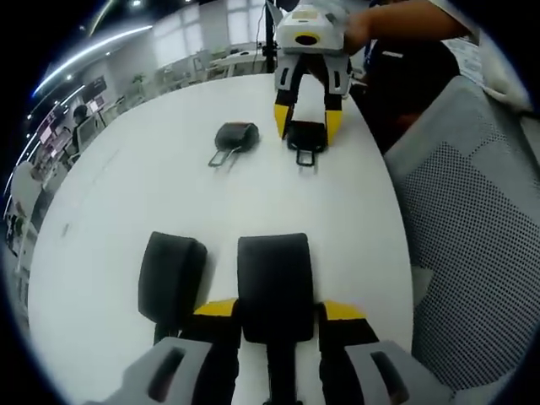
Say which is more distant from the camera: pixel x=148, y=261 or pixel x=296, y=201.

Pixel x=296, y=201

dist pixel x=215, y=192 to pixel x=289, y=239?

10.5 centimeters

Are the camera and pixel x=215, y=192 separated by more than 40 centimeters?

No

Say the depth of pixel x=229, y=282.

13.2 centimeters

